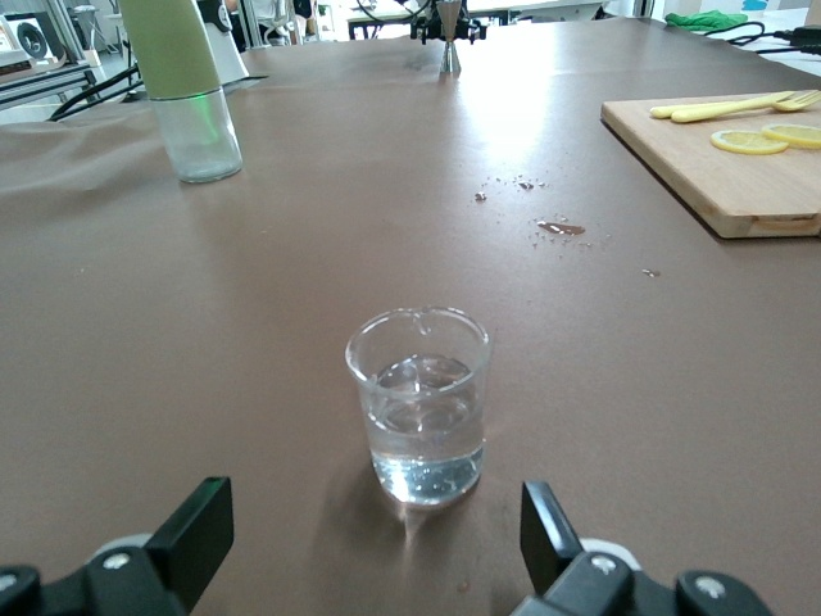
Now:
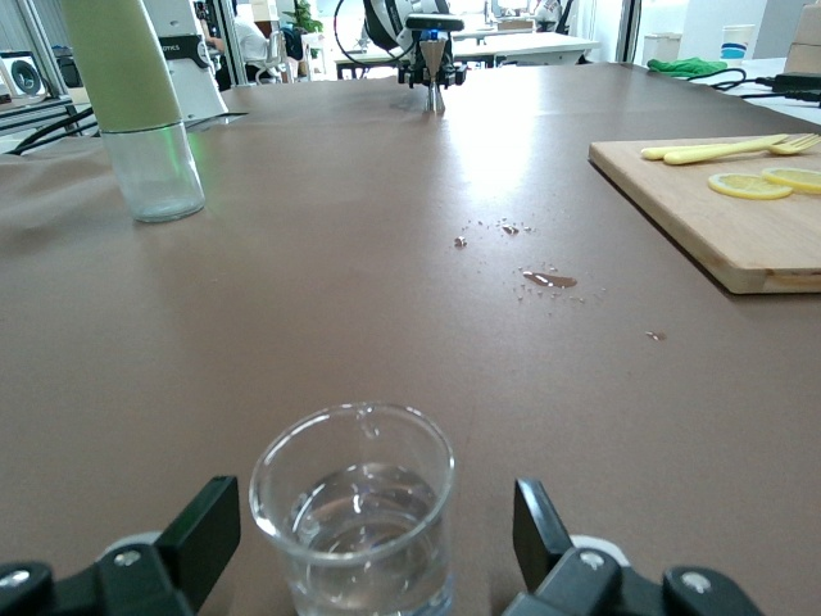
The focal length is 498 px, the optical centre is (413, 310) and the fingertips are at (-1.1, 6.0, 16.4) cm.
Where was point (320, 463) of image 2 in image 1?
[388, 352]
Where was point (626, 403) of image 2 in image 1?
[625, 328]
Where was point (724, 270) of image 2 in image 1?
[715, 217]
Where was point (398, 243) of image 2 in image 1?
[424, 198]
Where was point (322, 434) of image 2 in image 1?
[387, 330]
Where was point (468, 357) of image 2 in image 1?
[491, 291]
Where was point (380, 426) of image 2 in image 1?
[431, 325]
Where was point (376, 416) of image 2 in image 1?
[428, 317]
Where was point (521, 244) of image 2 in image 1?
[536, 198]
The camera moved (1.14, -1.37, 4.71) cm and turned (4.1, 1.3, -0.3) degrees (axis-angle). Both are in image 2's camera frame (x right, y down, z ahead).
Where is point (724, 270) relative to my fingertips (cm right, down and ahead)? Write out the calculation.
In image 1: (715, 217)
Lens distortion: small
With the camera's turn undone = (715, 217) rotated by (-4.1, -1.3, 0.3) degrees = (697, 256)
Parallax in x = 697 - 724 = -27 px
Pixels from centre = 697 - 413 = 284 px
Depth = (focal length * move right - pixels from centre * move ahead) / parallax = (498 * 1.14 - 284 * 4.71) / (-27) = (567.72 - 1337.64) / (-27) = -769.92 / (-27) = 28.5 cm
Right of the camera = (x - centre x) * depth / focal length = (724 - 413) * 28.5 / 498 = 17.8 cm
Down from the camera = (y - centre y) * depth / focal length = (270 - 310) * 28.5 / 498 = -2.3 cm
Offset = (right, down, depth) - fingertips = (17.8, -2.3, 28.5) - (-1.1, 6.0, 16.4) = (18.9, -8.3, 12.1) cm
Would closing now pinch that exact spot? no
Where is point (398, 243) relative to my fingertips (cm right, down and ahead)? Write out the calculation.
In image 1: (424, 198)
Lens distortion: small
With the camera's turn undone = (424, 198) rotated by (-4.1, -1.3, 0.3) degrees = (413, 235)
Parallax in x = 413 - 398 = 15 px
Pixels from centre = 413 - 413 = 0 px
Depth = (focal length * move right - pixels from centre * move ahead) / parallax = (498 * 1.14 - 0 * 4.71) / 15 = (567.72 - 0) / 15 = 567.72 / 15 = 37.8 cm
Right of the camera = (x - centre x) * depth / focal length = (398 - 413) * 37.8 / 498 = -1.1 cm
Down from the camera = (y - centre y) * depth / focal length = (243 - 310) * 37.8 / 498 = -5.1 cm
Offset = (right, down, depth) - fingertips = (-1.1, -5.1, 37.8) - (-1.1, 6.0, 16.4) = (0.0, -11.1, 21.4) cm
Would closing now pinch that exact spot? no
